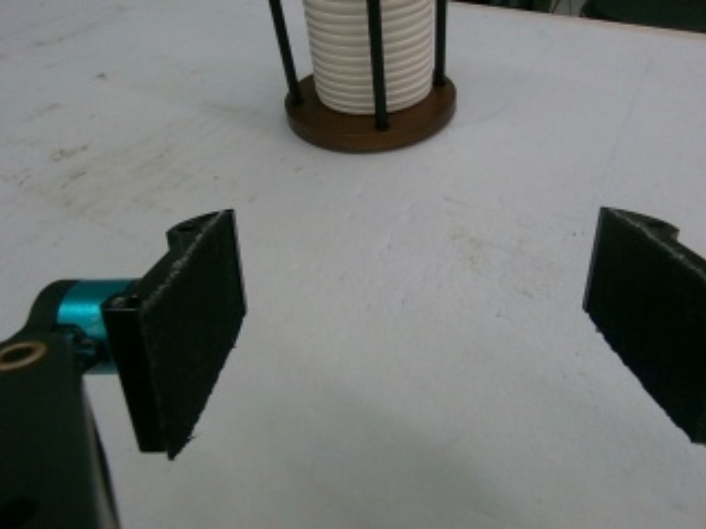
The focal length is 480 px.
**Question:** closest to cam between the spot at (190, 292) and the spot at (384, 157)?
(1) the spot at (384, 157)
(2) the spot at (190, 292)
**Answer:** 2

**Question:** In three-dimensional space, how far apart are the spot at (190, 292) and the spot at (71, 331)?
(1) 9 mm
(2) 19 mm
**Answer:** 2

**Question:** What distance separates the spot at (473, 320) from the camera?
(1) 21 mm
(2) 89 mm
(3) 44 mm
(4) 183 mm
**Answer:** 4

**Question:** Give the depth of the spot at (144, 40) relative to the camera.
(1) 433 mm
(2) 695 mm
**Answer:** 1

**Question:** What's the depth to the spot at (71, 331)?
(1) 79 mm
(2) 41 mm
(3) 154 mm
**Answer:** 1

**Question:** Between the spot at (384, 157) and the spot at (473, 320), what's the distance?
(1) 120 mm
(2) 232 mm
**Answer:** 1

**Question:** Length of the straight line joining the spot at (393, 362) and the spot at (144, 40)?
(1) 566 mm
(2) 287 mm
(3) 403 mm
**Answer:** 3

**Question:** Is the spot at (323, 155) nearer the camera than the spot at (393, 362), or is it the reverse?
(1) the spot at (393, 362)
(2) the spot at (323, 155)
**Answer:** 1

